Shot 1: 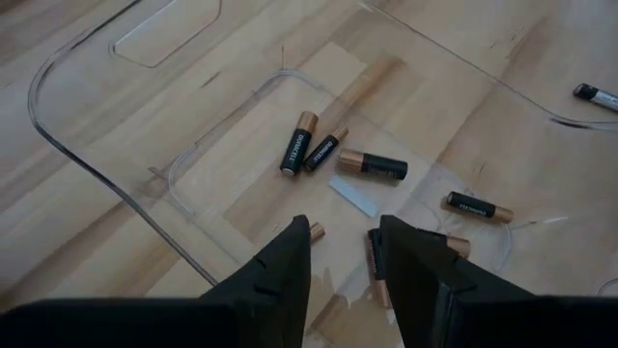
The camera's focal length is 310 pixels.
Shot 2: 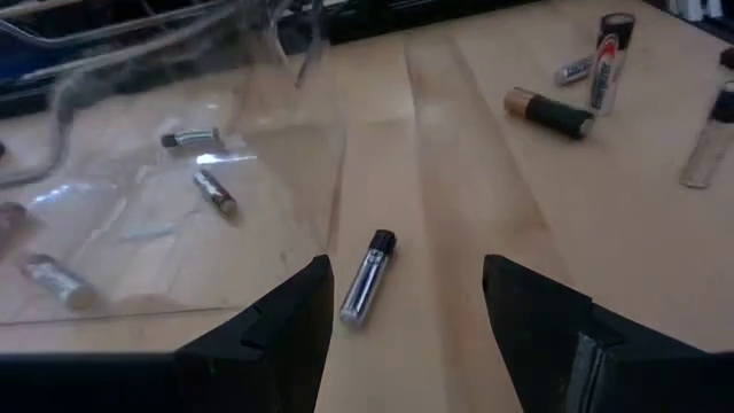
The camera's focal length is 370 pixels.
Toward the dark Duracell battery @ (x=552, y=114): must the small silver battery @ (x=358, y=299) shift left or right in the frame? right
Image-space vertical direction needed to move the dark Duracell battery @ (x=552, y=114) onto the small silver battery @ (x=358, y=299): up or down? down
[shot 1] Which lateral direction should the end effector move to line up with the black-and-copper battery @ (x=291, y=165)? left
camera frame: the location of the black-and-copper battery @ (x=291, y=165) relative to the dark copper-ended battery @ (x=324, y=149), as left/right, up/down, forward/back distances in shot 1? 2.4 centimetres to the left, 1.2 centimetres down and 1.0 centimetres back
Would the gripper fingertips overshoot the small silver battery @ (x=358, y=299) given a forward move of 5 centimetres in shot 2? yep
